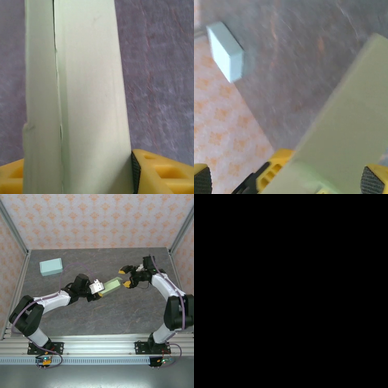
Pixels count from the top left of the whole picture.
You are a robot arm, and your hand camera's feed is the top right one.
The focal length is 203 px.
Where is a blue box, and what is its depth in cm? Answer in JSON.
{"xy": [224, 51], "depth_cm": 50.4}
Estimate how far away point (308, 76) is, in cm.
33.4
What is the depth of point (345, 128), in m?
0.127
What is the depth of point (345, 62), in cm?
25.0
